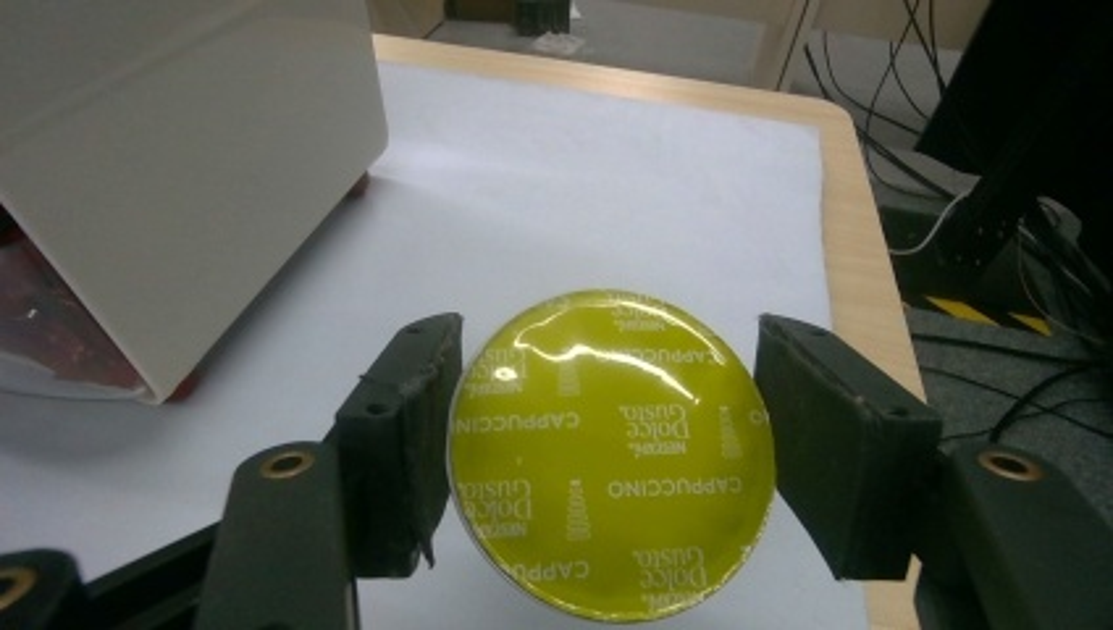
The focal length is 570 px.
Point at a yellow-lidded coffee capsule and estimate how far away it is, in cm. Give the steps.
Pixel: (612, 437)
Edges: (450, 456), (773, 456)
Size in pixels = 773 - 450 = 323 px
Real size: about 4.3 cm
Distance from the camera = focal length * real size / size in pixels = 570 * 4.3 / 323 = 7.6 cm
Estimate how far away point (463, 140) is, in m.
0.31
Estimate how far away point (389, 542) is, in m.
0.07
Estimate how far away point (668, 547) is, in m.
0.07
